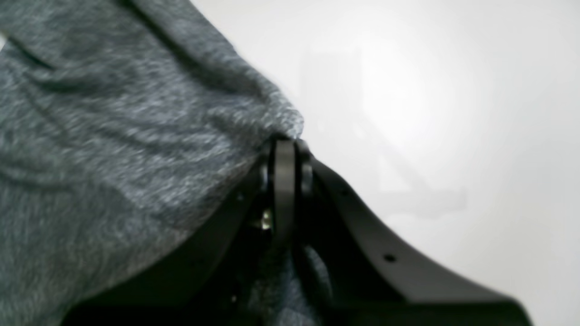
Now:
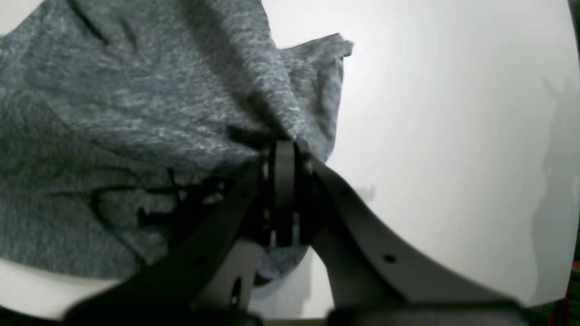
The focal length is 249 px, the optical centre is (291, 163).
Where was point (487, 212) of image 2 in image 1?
out of view
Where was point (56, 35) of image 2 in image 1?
out of view
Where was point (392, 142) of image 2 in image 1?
out of view
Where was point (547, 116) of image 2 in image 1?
out of view
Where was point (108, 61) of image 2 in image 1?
out of view
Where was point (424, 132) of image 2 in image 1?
out of view
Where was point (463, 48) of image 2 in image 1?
out of view
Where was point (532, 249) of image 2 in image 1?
out of view
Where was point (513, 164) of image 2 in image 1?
out of view
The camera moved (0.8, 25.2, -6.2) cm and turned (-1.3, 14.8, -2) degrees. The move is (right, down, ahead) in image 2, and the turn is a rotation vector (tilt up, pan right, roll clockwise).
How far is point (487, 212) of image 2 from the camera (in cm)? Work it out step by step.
Same point in image 1: out of view, so can't triangulate
Estimated depth ≈ 28.6 cm
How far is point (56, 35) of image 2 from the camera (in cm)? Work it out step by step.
Same point in image 1: out of view, so can't triangulate
Estimated depth ≈ 13.3 cm
